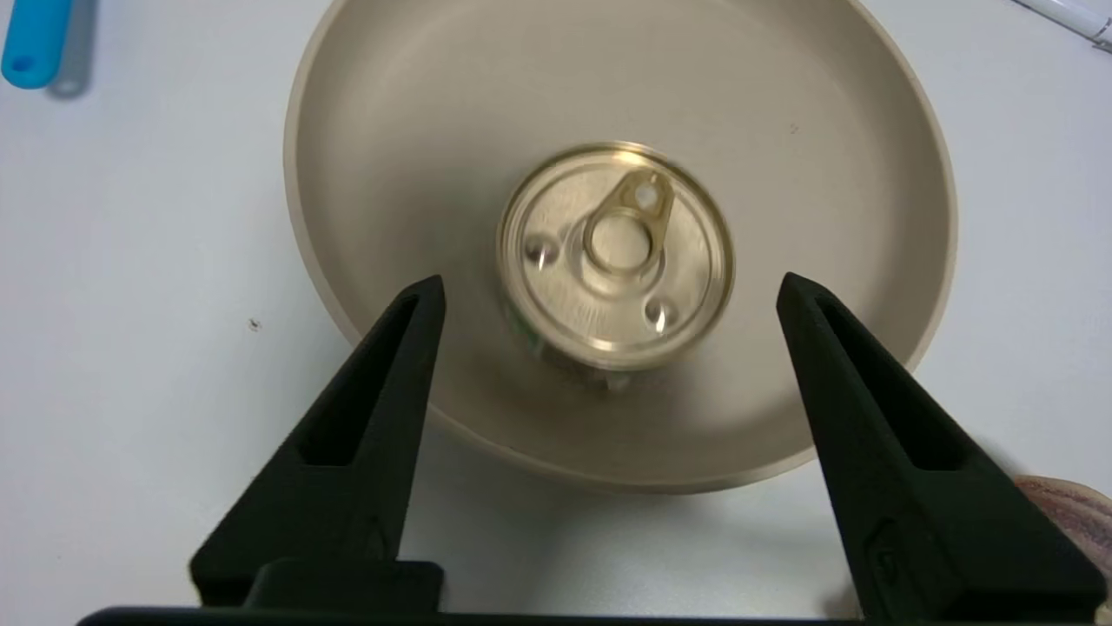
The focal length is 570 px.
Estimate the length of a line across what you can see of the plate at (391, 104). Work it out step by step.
True size ≈ 20.4 cm
Edge pixels: (299, 246), (956, 246)
Size in pixels = 956 - 299 = 657 px
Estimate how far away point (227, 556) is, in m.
0.066
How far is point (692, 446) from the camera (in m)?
0.176
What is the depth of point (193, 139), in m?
0.196
